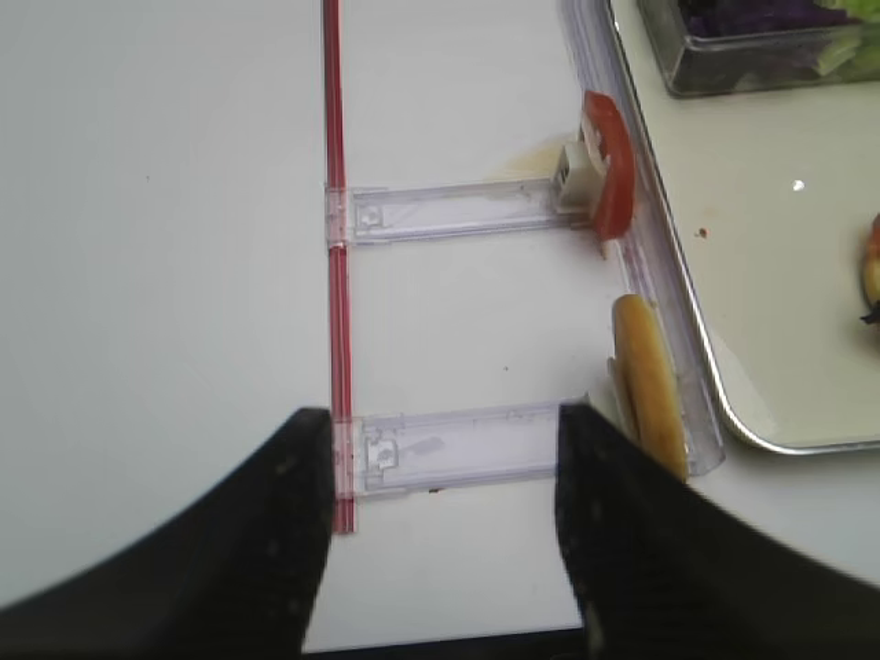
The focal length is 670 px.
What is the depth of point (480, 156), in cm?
41.6
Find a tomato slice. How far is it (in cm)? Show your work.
Position in the image: (612, 220)
Edge pixels: (606, 96), (618, 237)
Span in the image = √((618 − 606)² + (237 − 96)²) = 142 px
Actual span ≈ 7.7 cm
Depth = focal length × actual span ÷ span in the image = 670 × 7.7 ÷ 142 = 36.3 cm
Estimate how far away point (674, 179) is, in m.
0.405
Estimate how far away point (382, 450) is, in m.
0.337
